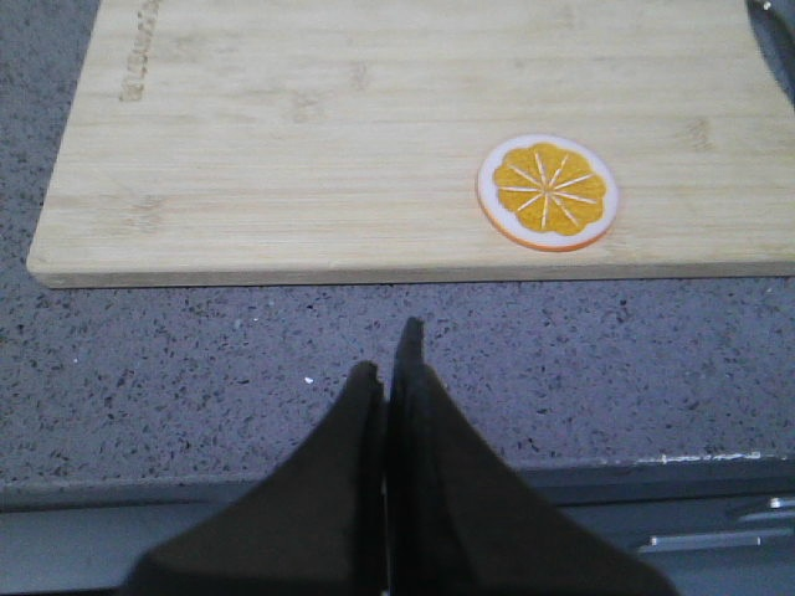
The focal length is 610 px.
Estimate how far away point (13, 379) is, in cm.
23.4
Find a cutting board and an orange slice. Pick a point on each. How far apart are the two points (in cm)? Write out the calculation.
Cutting board: pixel (255, 142), depth: about 27.0 cm
Orange slice: pixel (548, 193), depth: about 25.3 cm
Gap in the image plane: about 12.8 cm
Depth gap = 27.0 - 25.3 = 1.7 cm
Distance = sqrt(gap in the image plane^2 + depth gap^2) = sqrt(12.8^2 + 1.7^2) = 12.9 cm
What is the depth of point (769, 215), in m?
0.254
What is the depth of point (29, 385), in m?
0.233
